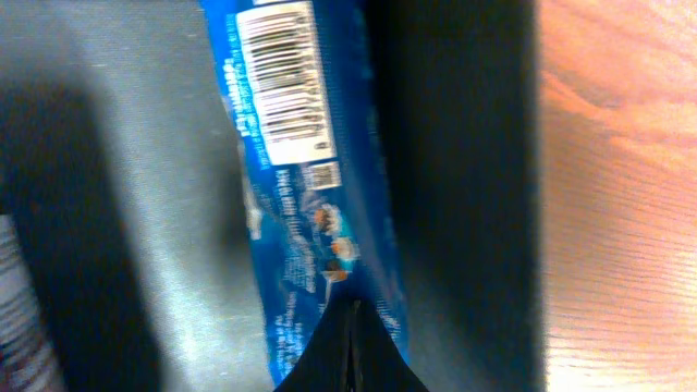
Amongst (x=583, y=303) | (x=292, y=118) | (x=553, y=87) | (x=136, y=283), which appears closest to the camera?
(x=292, y=118)

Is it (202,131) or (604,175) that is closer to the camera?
(202,131)

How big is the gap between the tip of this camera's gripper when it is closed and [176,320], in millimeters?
64

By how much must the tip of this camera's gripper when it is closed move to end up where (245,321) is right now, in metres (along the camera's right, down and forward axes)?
(-0.036, 0.012, 0.034)

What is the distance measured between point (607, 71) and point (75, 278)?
0.806ft

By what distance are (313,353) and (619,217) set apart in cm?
20.4

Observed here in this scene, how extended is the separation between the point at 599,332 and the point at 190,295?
0.217 metres

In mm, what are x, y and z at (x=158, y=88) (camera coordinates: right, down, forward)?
(-59, -33, 111)

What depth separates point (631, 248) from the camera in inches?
7.89

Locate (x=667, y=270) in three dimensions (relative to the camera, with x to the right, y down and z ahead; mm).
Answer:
(197, 47, 214)

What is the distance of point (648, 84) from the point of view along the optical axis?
19.1cm

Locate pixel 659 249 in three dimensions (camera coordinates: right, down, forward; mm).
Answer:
(188, 33, 209)

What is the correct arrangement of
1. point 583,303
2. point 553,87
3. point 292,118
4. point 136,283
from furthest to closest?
point 583,303, point 553,87, point 136,283, point 292,118

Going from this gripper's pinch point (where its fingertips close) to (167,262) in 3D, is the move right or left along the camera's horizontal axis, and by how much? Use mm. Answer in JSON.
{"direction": "left", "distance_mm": 59}

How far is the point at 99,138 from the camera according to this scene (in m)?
0.107

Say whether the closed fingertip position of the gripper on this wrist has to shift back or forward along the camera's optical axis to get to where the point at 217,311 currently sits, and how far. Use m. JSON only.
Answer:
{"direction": "forward", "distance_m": 0.030}

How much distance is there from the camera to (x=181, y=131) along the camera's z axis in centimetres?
11.5

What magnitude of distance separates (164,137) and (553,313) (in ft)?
0.653

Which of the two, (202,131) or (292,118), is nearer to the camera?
(292,118)

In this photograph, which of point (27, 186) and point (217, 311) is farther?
point (217, 311)

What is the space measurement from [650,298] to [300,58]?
0.250 meters

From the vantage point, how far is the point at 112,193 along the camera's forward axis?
110 millimetres

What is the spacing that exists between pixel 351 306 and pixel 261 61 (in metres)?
0.067

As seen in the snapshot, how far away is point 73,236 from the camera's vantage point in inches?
4.23

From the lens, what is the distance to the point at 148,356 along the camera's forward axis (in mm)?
118

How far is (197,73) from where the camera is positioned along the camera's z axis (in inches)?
4.51

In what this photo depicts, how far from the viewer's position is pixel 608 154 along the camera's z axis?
186 mm
